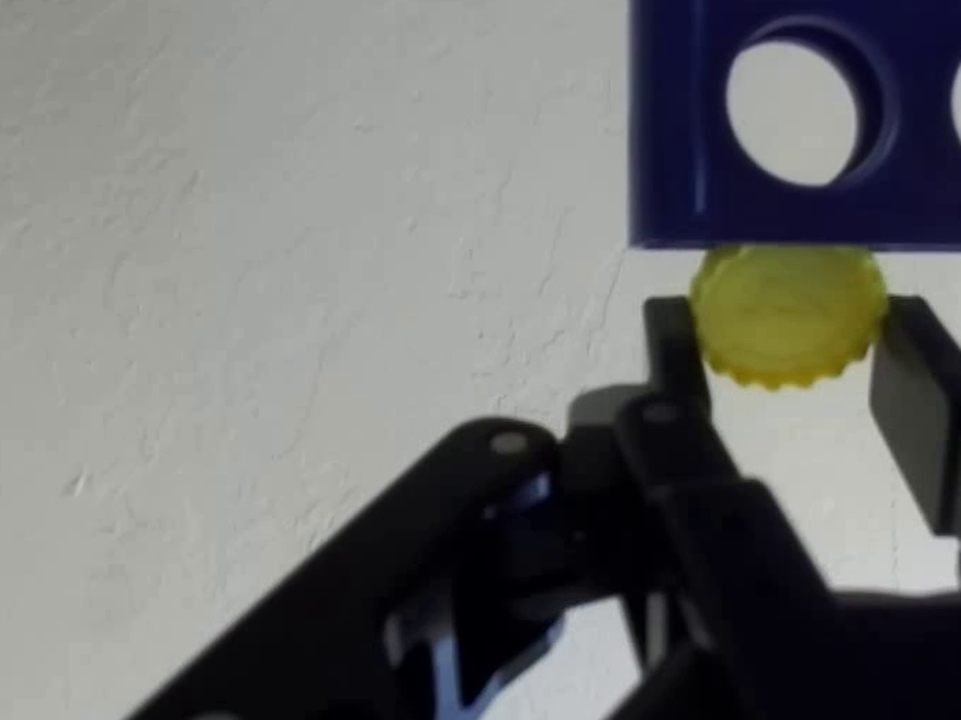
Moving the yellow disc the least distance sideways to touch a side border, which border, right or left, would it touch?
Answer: right
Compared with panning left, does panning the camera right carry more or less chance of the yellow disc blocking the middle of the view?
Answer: more
